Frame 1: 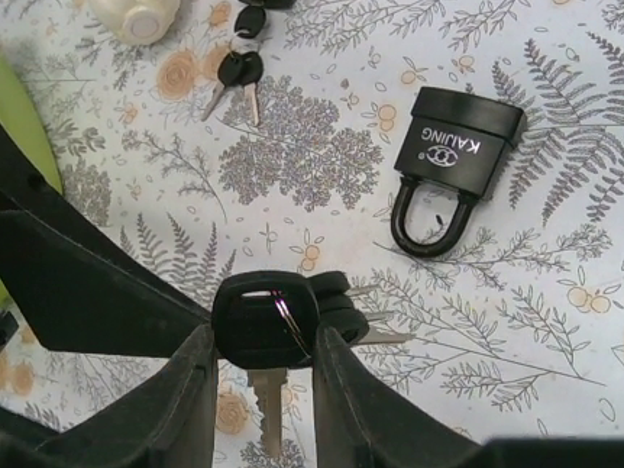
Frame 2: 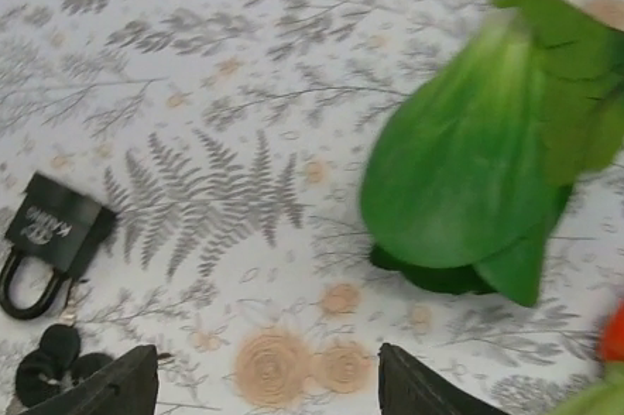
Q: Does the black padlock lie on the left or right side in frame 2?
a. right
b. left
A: b
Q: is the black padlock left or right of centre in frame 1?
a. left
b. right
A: b
